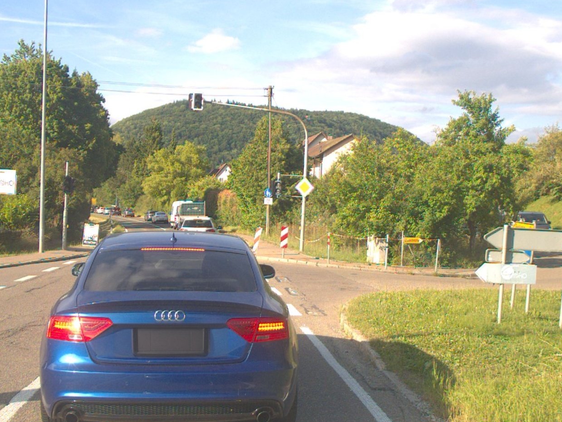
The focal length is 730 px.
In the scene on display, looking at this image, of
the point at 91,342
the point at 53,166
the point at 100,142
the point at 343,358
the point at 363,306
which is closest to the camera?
the point at 91,342

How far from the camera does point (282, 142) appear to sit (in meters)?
53.9

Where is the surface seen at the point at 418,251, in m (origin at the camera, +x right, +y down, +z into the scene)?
(5.14, 1.46, 27.78)

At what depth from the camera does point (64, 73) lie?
2838 inches

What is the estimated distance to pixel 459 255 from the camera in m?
29.0

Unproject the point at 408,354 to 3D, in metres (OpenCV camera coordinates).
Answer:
(1.41, 1.51, 8.22)

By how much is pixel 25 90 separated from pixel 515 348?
65.6 m

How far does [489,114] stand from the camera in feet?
95.8

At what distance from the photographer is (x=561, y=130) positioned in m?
80.5

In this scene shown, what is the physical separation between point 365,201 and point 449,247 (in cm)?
357

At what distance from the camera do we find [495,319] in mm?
12024

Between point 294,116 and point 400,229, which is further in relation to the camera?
point 294,116

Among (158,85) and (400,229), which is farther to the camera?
(158,85)

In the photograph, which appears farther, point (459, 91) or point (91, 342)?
point (459, 91)

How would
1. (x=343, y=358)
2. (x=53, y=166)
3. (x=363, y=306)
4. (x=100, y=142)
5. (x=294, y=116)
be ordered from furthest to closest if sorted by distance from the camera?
(x=100, y=142)
(x=53, y=166)
(x=294, y=116)
(x=363, y=306)
(x=343, y=358)

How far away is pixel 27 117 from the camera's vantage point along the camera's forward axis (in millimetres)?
66854

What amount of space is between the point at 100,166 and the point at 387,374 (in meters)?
67.1

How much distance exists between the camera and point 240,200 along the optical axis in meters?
58.3

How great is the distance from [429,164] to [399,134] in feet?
5.21

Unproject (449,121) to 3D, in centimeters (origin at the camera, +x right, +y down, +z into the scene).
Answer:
(672, -340, 2990)

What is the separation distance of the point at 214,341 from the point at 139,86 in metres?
45.2

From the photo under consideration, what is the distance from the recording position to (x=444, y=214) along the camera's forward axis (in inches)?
1071

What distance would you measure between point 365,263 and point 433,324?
1669 cm
